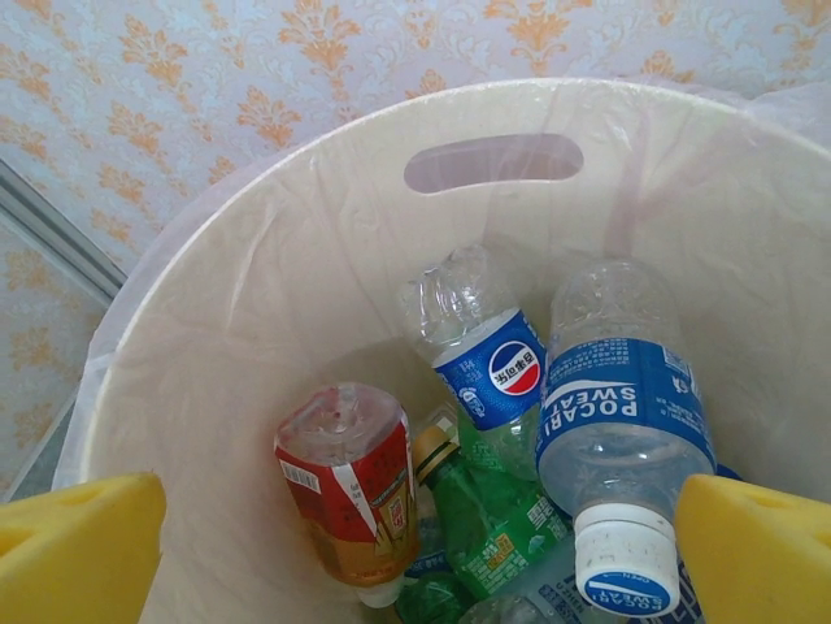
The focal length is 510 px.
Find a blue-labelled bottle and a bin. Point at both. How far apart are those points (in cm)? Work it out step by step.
Blue-labelled bottle: at (625, 434), depth ≈ 17.3 cm
Bin: at (261, 299), depth ≈ 24.7 cm
Offset in the image plane ≈ 15.5 cm
Depth offset = 24.7 - 17.3 = 7.4 cm
Straight-line distance = sqrt(offset in the image plane^2 + depth offset^2) = sqrt(15.5^2 + 7.4^2) = 17.2 cm
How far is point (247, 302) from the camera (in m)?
0.240
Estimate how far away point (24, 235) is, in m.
0.584
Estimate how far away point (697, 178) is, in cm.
20.9
